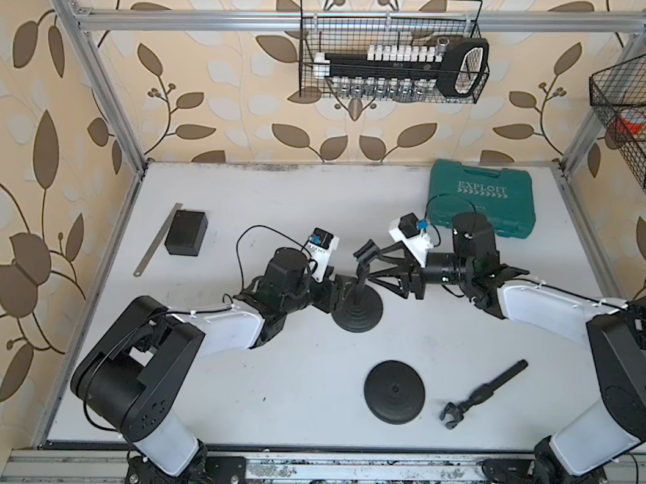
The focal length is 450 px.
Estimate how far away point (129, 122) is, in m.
1.166
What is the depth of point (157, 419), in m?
0.477
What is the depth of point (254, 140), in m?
1.207
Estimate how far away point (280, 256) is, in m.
0.731
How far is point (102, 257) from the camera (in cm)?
109.7
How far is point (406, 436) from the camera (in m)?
0.812
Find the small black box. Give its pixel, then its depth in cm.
(186, 237), 102.8 cm
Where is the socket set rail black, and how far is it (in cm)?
(382, 71), 85.6 cm
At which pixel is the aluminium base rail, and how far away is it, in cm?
(21, 480), 76.5 cm
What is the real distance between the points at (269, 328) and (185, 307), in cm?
18.7
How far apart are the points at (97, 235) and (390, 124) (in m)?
0.764
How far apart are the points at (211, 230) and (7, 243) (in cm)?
42.0
